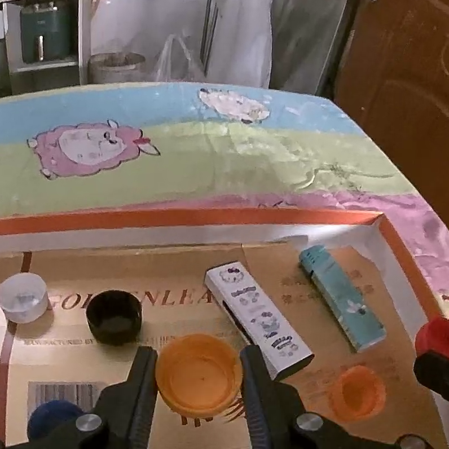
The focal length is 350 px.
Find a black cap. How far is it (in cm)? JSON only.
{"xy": [114, 317], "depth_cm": 18.4}
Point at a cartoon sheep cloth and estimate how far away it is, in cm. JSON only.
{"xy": [148, 144], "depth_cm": 32.0}
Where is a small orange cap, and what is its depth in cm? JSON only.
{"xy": [357, 392], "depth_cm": 16.5}
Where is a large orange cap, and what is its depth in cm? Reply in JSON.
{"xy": [200, 369], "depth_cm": 11.4}
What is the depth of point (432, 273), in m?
0.253
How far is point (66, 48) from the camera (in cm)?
122.6
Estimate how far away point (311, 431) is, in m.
0.071
